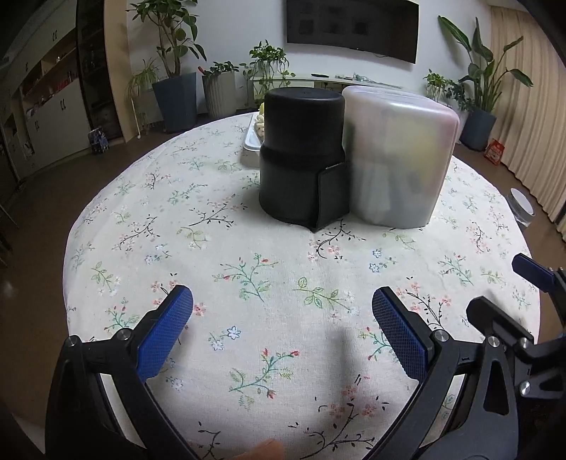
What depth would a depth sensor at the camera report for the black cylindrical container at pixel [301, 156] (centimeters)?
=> 16.1 cm.
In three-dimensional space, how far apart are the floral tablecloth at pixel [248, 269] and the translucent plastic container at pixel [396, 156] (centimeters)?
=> 15.0 cm.
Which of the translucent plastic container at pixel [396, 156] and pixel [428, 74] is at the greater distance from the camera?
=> Pixel [428, 74].
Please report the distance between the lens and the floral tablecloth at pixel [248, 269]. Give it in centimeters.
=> 17.1 cm.
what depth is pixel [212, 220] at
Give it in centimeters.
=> 21.0 cm.
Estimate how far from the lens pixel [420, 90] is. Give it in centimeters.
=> 166.5 cm.
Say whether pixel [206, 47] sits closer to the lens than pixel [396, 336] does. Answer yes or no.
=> No.
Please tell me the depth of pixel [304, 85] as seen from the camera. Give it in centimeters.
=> 152.6 cm.
